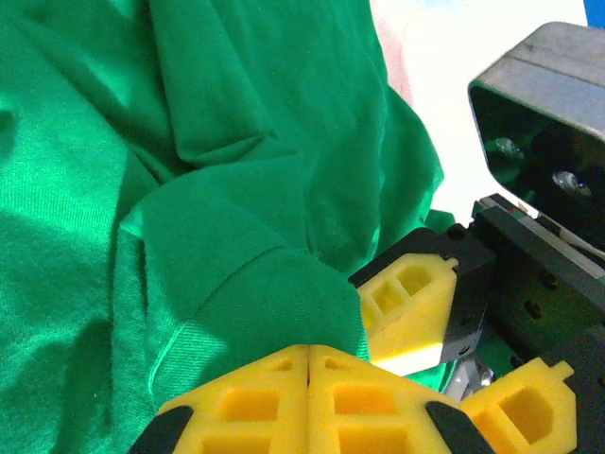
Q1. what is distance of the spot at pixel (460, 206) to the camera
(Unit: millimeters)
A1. I'd estimate 395 mm.

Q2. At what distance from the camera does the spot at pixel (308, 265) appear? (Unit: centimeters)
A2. It's roughly 10.6 cm from the lens.

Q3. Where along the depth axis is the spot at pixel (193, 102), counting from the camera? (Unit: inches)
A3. 5.4 in.

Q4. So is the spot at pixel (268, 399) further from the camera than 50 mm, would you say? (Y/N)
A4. Y

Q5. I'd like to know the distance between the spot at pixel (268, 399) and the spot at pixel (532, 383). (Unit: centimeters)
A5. approx 6.8 cm

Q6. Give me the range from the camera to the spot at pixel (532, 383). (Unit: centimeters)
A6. The depth is 9.3 cm.

